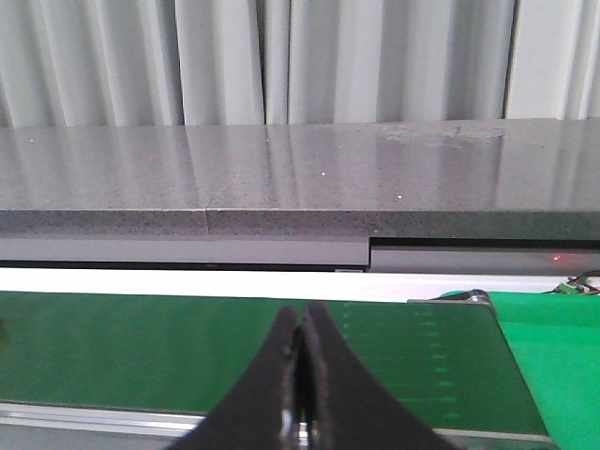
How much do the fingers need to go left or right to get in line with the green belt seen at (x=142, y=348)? 13.6 centimetres left
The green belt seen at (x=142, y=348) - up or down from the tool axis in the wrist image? down
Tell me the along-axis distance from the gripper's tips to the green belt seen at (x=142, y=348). 23.0 centimetres
